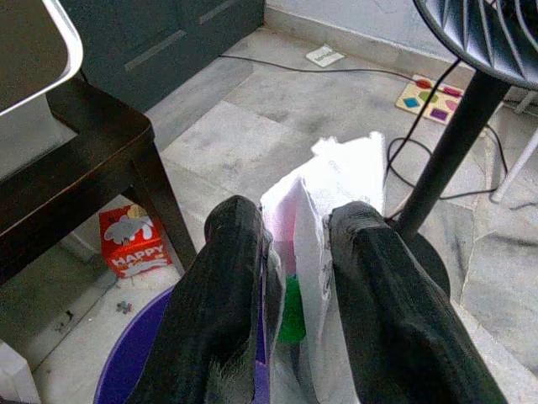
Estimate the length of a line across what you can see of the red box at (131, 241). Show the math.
Physical span: about 14.1 cm
Edges: (121, 208), (140, 271)
Span in the image = sqrt((140 - 121)^2 + (271 - 208)^2) = 66 px
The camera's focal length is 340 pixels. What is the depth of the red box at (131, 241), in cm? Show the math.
Depth = focal length * physical span / span in the image = 340 * 14.1 / 66 = 72.6 cm
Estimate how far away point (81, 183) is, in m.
0.36
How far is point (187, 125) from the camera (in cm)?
100.9
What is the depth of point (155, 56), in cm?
98.5
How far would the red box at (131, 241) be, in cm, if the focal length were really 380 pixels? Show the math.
Depth = focal length * physical span / span in the image = 380 * 14.1 / 66 = 81.2 cm
